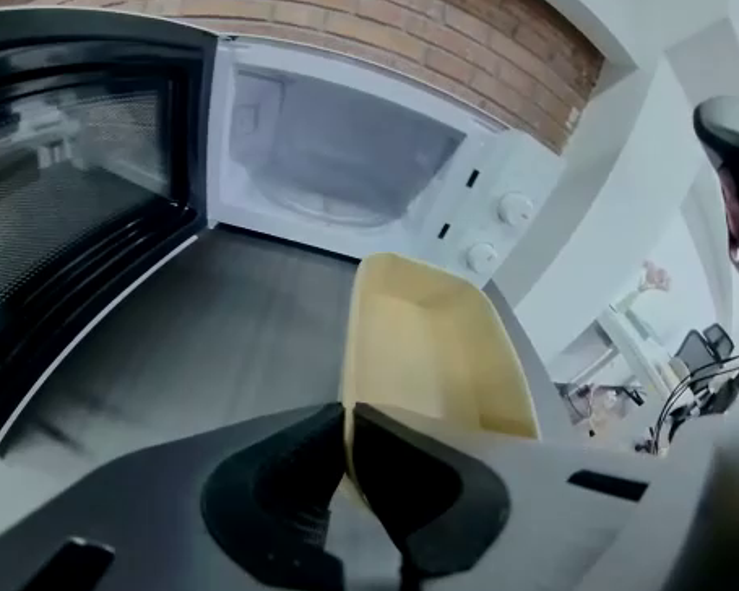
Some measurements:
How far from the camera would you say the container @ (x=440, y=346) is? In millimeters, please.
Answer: ~179 millimeters
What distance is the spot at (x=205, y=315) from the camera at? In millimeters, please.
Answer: ~206 millimeters
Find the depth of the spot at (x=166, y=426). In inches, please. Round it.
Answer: ~5 inches
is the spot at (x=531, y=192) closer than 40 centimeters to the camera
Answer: yes
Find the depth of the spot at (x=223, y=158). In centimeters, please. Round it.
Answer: ~25 centimeters
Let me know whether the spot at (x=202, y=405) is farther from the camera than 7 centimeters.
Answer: yes
